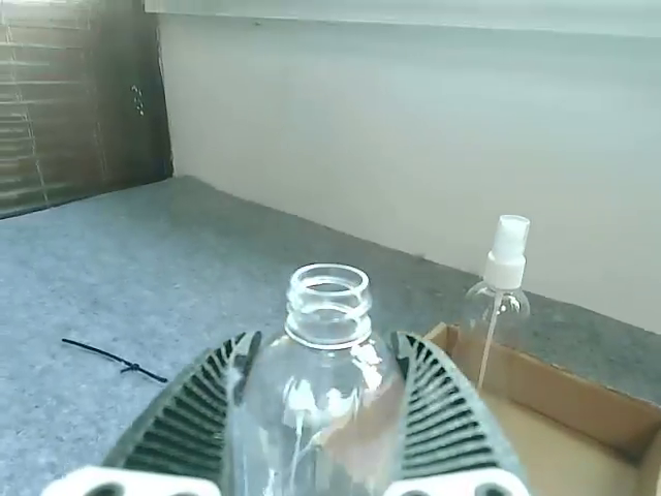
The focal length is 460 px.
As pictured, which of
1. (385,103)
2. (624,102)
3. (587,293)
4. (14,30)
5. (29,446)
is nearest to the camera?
(29,446)

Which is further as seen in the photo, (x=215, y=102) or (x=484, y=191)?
(x=215, y=102)

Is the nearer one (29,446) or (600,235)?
(29,446)

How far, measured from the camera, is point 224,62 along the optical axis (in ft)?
2.02

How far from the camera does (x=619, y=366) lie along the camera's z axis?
37.4 cm

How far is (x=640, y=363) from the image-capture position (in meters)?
0.38

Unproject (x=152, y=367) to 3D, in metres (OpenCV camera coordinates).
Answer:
(-0.143, 0.090, 0.352)

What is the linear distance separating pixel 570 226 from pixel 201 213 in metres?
0.44

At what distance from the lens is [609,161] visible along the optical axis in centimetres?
39.6

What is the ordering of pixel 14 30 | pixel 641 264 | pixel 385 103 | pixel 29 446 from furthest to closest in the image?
pixel 14 30
pixel 385 103
pixel 641 264
pixel 29 446

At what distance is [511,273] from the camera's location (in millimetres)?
273

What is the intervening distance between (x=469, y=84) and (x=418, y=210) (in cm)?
14.1

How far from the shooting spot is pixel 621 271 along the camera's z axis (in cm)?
41.9

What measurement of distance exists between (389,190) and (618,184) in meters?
0.23

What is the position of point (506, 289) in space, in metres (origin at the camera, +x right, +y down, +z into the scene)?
(0.098, 0.025, 0.278)

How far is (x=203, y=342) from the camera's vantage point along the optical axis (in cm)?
38.0

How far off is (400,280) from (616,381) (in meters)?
0.21

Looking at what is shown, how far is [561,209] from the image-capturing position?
17.01 inches

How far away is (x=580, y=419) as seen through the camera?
0.30 meters

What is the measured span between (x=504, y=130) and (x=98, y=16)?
0.54 metres

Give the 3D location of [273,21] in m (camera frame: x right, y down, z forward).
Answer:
(-0.081, -0.264, 0.543)

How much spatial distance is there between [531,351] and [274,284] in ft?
0.80

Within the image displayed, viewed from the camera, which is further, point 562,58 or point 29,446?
point 562,58
